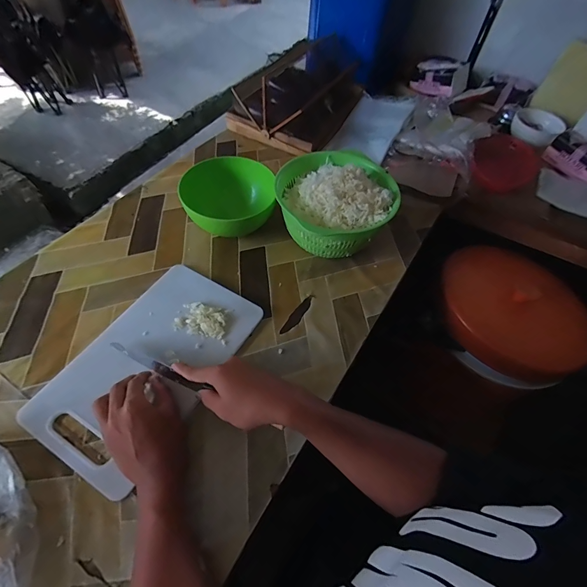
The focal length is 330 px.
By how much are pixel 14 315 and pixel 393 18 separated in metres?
1.170

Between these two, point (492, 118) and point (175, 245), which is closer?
point (175, 245)

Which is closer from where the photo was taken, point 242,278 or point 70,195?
point 242,278

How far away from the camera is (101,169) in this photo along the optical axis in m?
2.091

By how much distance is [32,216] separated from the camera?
1850 millimetres

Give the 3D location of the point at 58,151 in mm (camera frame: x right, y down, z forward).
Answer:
(-1571, -951, 2212)

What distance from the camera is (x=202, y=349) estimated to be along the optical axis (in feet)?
1.721

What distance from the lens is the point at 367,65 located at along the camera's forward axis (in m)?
1.014

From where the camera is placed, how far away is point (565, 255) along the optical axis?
2.557 feet

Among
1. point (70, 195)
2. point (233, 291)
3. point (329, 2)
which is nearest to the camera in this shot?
point (233, 291)

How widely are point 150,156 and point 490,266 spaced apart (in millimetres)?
2407

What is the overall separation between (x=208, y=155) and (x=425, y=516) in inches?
32.10

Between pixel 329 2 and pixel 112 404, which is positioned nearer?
pixel 112 404

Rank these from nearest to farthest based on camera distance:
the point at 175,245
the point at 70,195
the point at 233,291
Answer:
1. the point at 233,291
2. the point at 175,245
3. the point at 70,195

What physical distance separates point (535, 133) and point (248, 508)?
1.096 meters

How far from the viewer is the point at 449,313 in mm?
687

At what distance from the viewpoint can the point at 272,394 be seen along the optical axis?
1.334 ft

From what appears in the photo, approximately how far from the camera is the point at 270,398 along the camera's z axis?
1.317ft

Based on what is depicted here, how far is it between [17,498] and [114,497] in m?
0.106

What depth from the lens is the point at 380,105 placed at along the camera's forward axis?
0.908 m

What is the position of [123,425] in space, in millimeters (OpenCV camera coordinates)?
(-206, 159, 399)

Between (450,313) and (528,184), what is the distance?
0.391 meters

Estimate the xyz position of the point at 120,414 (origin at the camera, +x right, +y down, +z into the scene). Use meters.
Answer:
(-0.210, 0.147, 0.402)
